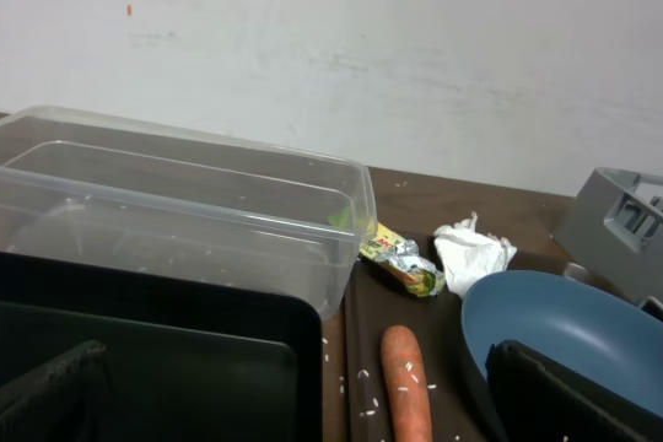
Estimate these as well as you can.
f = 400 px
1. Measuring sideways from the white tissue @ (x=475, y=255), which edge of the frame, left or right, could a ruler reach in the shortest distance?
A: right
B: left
A
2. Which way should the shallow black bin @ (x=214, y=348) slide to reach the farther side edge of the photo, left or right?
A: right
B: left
A
